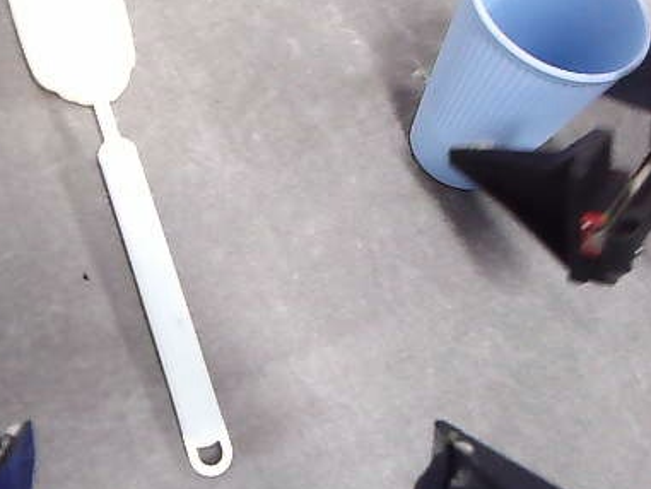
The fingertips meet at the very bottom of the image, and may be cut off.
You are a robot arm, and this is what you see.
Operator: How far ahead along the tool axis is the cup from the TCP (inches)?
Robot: 11.8in
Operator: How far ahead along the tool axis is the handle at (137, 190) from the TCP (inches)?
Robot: 10.4in
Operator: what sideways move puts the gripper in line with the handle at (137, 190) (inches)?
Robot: Left: 1.8in
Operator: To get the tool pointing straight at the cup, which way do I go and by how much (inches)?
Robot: Right: 6.1in, up: 2.4in
